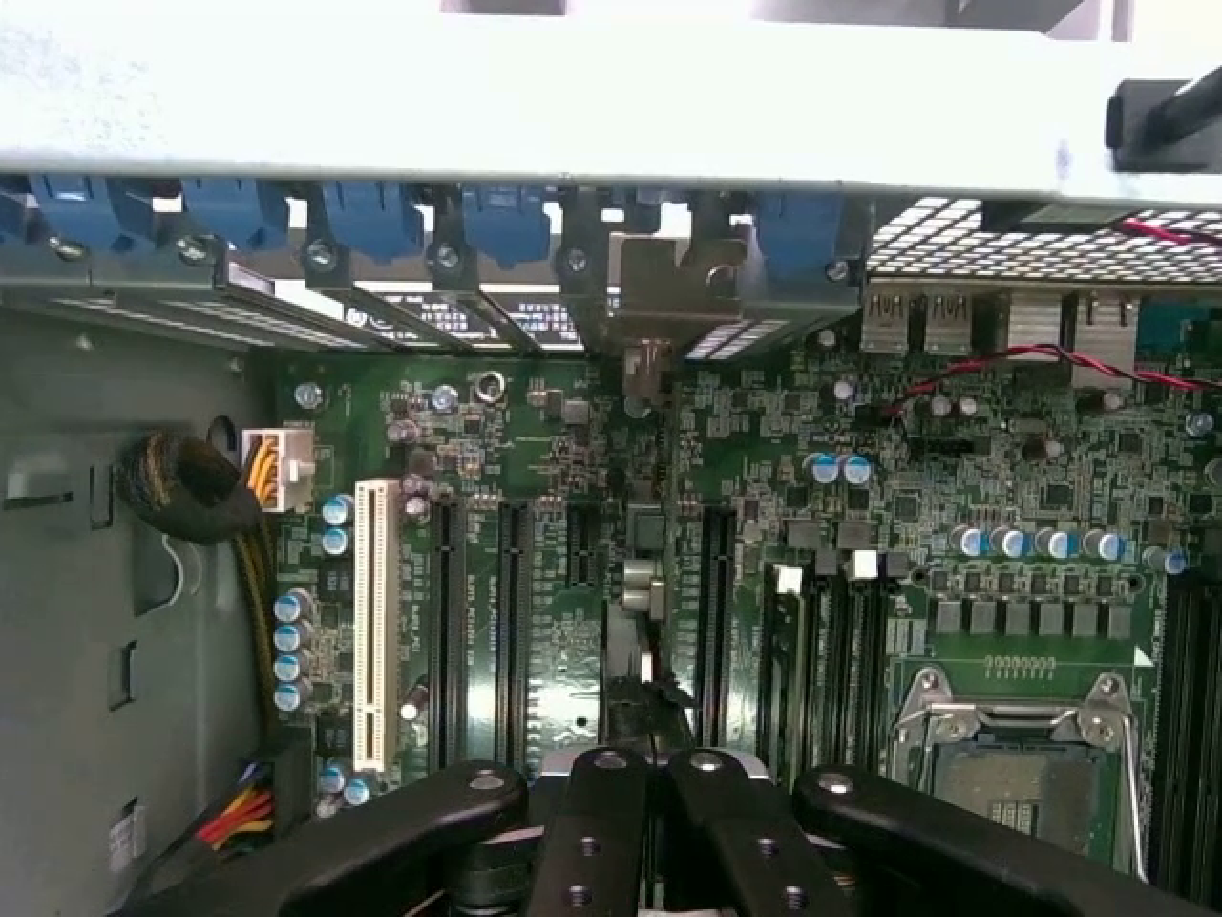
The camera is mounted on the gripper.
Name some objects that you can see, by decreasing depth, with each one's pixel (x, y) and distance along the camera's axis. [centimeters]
1. black memory slot: [1184, 849], 23.1 cm
2. black memory slot: [447, 709], 23.1 cm
3. black memory slot: [835, 707], 23.0 cm
4. black memory slot: [514, 574], 23.0 cm
5. black memory slot: [867, 725], 23.0 cm
6. green motherboard: [955, 591], 22.9 cm
7. black memory slot: [583, 518], 22.7 cm
8. black memory slot: [718, 522], 22.5 cm
9. blue capacitor: [296, 604], 22.4 cm
10. blue capacitor: [337, 511], 22.3 cm
11. blue capacitor: [823, 469], 22.0 cm
12. blue capacitor: [856, 470], 22.0 cm
13. white pci slot: [377, 501], 21.9 cm
14. white power connector: [293, 447], 21.3 cm
15. black cable bundle: [182, 486], 17.2 cm
16. blue plastic clip: [252, 214], 10.7 cm
17. blue plastic clip: [508, 224], 10.7 cm
18. blue plastic clip: [379, 220], 10.7 cm
19. blue plastic clip: [797, 234], 10.6 cm
20. blue plastic clip: [94, 213], 10.6 cm

